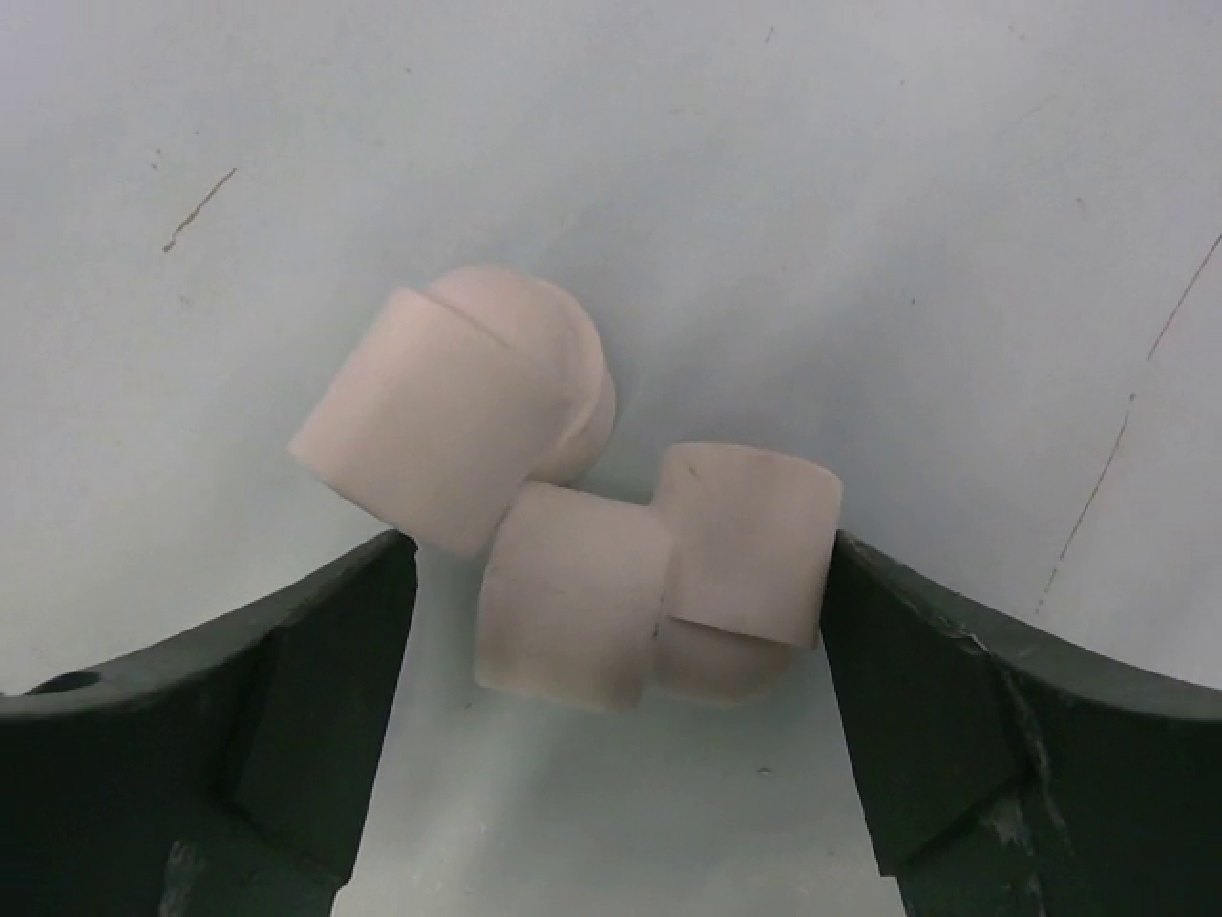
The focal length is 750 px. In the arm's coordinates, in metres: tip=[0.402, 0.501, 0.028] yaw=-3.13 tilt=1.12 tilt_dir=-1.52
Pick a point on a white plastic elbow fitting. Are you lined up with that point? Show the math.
White plastic elbow fitting: pixel (478, 390)
Going straight down, the gripper lands at: (613, 547)
Gap right in the image ≈ -0.016 m
Gap up in the image ≈ 0.018 m
Image right, in the arm's axes = (cos(yaw), sin(yaw)) = (cos(-3.13), sin(-3.13)) = (-1.000, -0.012)
Image up, in the arm's axes = (-sin(yaw), cos(yaw)) = (0.012, -1.000)
Move = gap right · image right + gap up · image up = -0.016 · (-1.000, -0.012) + 0.018 · (0.012, -1.000) = (0.016, -0.018) m
Goal = tip + move = (0.402, 0.501) + (0.016, -0.018) = (0.418, 0.483) m
Distance to move = √(0.016² + (-0.018)²) = 0.024 m
Lined up (within 0.02 m)? 0.024 ≥ 0.02, so no
